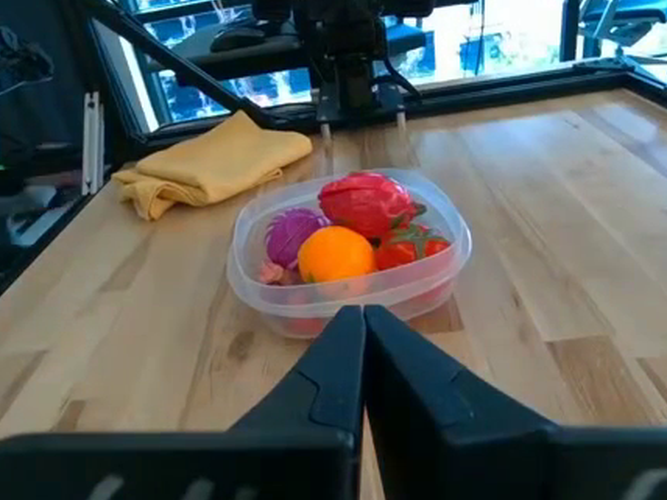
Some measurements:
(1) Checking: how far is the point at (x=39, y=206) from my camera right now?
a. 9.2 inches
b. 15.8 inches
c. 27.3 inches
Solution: c
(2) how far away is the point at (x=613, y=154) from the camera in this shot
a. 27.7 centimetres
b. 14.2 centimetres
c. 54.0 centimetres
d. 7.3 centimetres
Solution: c
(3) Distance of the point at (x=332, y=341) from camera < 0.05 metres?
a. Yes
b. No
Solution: b
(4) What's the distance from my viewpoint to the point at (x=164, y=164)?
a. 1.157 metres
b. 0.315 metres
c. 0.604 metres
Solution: c
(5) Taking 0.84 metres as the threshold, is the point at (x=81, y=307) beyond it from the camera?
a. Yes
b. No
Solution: b
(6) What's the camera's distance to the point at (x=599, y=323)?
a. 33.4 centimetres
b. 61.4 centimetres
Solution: a
